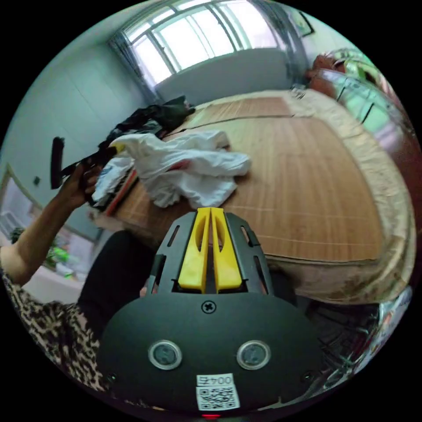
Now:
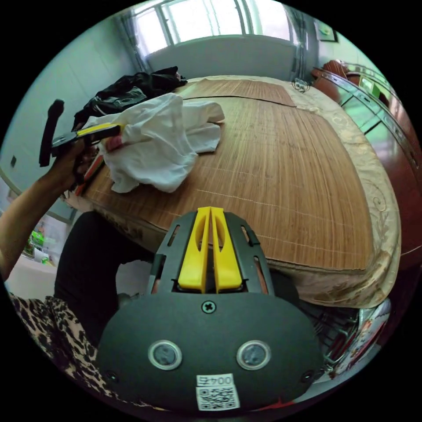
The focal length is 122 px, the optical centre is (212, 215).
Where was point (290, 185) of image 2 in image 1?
[288, 190]
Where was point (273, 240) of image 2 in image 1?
[273, 239]
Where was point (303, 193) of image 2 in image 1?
[301, 195]
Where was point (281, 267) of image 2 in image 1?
[280, 262]
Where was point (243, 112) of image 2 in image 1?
[246, 132]
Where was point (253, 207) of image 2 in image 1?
[254, 213]
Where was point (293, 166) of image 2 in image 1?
[290, 173]
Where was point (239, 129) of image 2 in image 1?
[242, 149]
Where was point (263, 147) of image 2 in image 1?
[263, 161]
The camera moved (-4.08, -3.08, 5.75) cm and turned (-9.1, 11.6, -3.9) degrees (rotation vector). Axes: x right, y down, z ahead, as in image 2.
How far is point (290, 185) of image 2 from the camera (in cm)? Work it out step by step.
Match in image 1: (288, 190)
Lens distortion: too large to triangulate
Depth ~ 26.0 cm
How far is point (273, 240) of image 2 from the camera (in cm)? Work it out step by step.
Match in image 1: (273, 239)
Lens distortion: too large to triangulate
Depth ~ 21.7 cm
